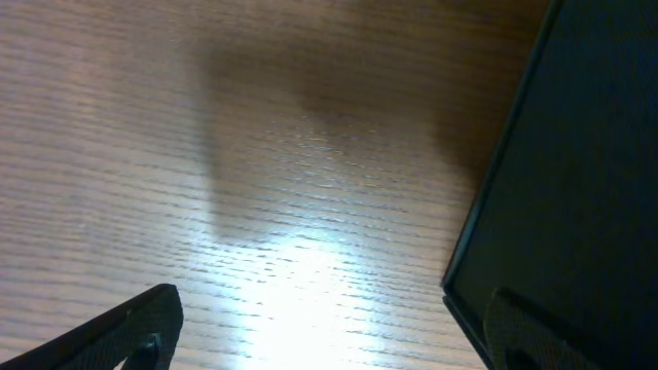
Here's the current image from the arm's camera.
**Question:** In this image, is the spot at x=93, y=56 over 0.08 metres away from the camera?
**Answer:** yes

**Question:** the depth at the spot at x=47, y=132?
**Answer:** 12.3 centimetres or so.

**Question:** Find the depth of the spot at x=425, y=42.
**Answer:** Somewhere near 12.4 centimetres.

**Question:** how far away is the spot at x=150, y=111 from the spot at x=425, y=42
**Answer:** Looks like 10.6 centimetres.

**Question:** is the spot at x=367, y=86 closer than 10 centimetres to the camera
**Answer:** no

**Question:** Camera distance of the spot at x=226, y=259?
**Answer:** 14.1 centimetres, roughly.

